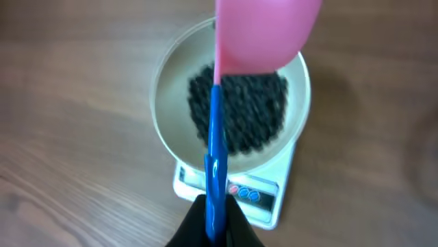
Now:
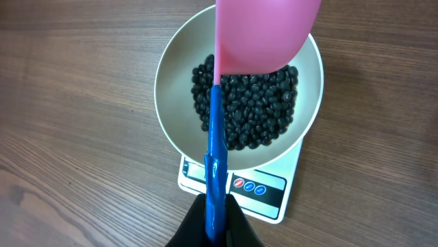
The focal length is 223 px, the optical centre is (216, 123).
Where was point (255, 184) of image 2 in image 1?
[249, 190]
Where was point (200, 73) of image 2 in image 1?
[196, 82]
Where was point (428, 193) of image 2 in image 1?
[412, 196]
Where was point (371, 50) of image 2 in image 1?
[356, 62]
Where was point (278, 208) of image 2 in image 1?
[270, 213]
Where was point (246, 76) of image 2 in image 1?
[238, 88]
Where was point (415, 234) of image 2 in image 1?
[401, 237]
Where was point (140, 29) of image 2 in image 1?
[139, 41]
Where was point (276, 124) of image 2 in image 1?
[267, 132]
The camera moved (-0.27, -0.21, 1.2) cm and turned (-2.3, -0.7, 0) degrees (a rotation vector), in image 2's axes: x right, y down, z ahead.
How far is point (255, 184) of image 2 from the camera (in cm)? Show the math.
Same point in image 1: (249, 190)
Lens distortion: small
With the camera's turn undone = (249, 190) rotated by (2.3, 0.7, 0) degrees = (251, 180)
Parallax in x = 251 - 255 = -4 px, too small to triangulate
Depth by eye ≈ 28.0 cm
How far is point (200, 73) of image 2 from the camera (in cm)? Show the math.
Same point in image 1: (196, 82)
Lens distortion: small
With the camera's turn undone = (196, 82) rotated by (2.3, 0.7, 0) degrees = (199, 73)
Parallax in x = 199 - 200 = -1 px, too small to triangulate
Depth by eye ≈ 28.1 cm
